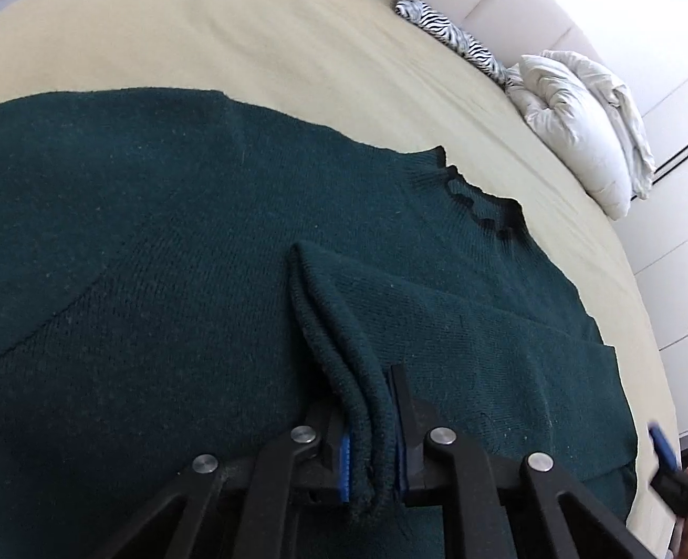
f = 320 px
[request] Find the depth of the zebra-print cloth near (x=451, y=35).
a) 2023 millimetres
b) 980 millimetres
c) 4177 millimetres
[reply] b) 980 millimetres
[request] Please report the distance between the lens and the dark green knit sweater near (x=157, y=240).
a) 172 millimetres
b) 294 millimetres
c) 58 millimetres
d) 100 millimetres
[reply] d) 100 millimetres
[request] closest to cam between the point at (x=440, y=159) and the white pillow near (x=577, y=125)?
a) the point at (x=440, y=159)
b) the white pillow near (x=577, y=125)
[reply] a) the point at (x=440, y=159)
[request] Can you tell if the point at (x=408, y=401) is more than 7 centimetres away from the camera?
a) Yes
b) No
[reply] a) Yes
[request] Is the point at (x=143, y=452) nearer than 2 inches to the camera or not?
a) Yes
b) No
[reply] b) No
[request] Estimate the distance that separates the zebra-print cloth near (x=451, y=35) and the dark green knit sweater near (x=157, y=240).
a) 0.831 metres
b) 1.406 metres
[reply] b) 1.406 metres
